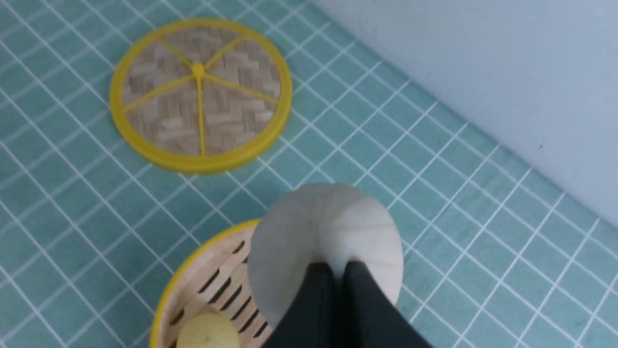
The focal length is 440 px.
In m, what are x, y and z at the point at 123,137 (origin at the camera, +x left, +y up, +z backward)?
(0.240, 0.054, -0.543)

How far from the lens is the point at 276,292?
121mm

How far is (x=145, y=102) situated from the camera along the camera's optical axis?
544 mm

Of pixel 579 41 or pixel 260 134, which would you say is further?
pixel 260 134

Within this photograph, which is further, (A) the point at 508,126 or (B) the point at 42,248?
(A) the point at 508,126

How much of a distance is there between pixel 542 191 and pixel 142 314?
48.6 centimetres

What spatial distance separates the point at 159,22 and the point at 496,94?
0.47 meters

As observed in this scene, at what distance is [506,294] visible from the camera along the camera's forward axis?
1.596 feet

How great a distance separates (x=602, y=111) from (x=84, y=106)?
0.59 meters

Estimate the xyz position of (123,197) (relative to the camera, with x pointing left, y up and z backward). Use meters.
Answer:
(0.228, -0.018, -0.517)

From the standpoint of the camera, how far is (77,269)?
47.7 cm

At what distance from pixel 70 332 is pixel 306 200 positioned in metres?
0.43

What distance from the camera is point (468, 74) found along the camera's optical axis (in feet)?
1.70

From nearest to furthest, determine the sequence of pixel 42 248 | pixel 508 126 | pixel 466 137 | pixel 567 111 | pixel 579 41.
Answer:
pixel 579 41, pixel 567 111, pixel 42 248, pixel 508 126, pixel 466 137

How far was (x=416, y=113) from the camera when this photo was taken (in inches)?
23.20

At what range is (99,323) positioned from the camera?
45.4cm

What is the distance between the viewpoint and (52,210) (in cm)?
50.5

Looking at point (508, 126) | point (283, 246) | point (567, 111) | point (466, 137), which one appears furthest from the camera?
point (466, 137)

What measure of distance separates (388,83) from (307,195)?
509mm

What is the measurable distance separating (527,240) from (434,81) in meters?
0.23

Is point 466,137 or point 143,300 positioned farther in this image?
point 466,137

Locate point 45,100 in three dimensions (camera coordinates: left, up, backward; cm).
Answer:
(35.4, 10.6, -57.0)

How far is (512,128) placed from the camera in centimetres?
53.0
